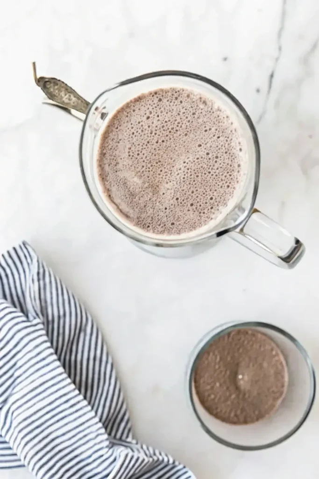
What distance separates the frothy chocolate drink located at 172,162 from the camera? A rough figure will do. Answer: 0.66 metres
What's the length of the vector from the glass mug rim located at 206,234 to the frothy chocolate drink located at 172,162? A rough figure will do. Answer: 0.06 metres
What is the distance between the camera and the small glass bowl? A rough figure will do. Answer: 0.73 metres
